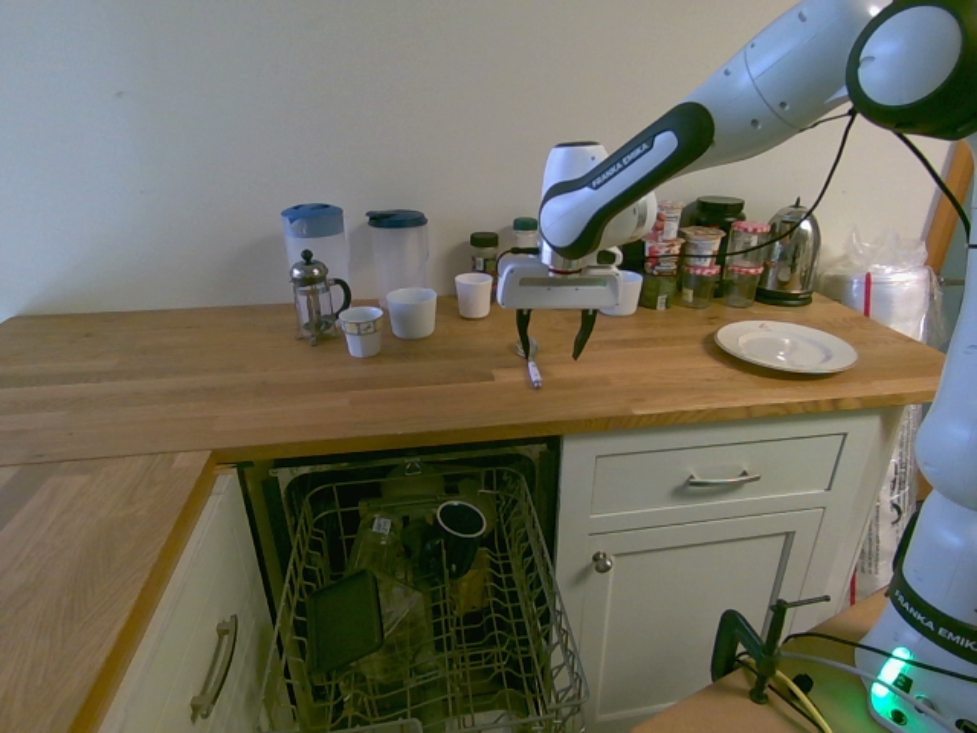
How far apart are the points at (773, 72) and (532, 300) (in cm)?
46.4
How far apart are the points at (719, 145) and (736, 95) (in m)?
0.050
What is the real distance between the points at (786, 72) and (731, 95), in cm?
5.6
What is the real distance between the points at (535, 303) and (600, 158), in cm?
24.1
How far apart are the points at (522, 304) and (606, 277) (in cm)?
13.9
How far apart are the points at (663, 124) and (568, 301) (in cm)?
35.6
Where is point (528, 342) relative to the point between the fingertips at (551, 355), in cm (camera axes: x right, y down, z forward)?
-4.1, -2.0, -2.9
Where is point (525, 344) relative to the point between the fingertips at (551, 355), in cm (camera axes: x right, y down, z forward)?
-4.6, -1.7, -2.8
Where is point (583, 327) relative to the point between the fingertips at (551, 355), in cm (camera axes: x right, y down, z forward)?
5.0, -4.5, -3.3
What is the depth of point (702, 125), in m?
0.643
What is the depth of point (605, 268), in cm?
94.6
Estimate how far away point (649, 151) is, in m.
0.680
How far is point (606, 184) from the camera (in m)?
0.723
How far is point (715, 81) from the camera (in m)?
0.647
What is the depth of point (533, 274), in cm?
94.9
